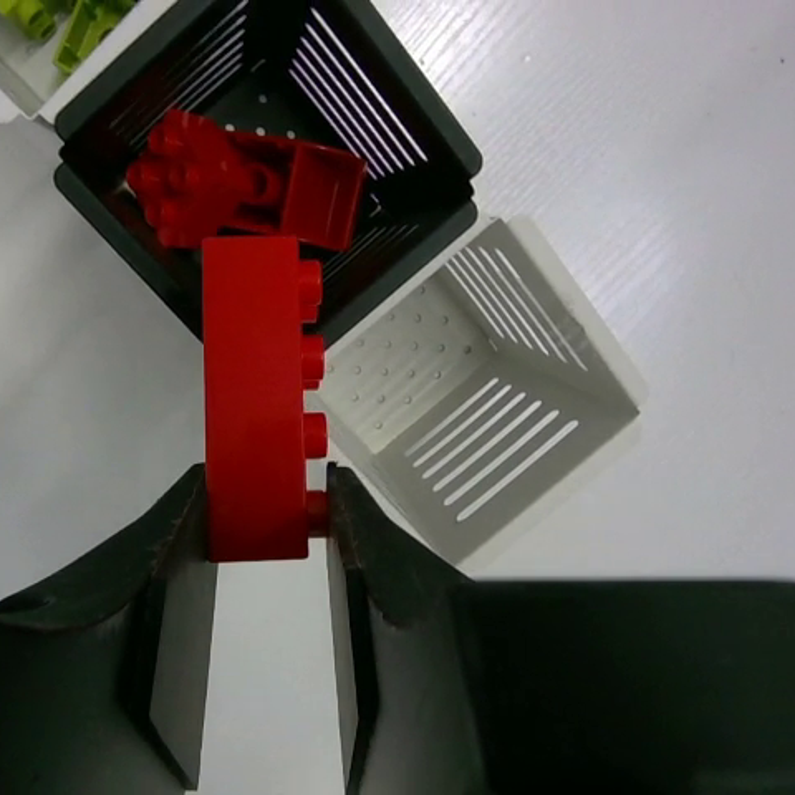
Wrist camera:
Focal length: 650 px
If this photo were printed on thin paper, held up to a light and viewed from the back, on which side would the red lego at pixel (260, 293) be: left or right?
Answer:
right
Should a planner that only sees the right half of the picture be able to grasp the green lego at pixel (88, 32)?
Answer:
no
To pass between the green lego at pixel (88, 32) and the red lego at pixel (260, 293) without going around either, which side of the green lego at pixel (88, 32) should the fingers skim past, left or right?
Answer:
right
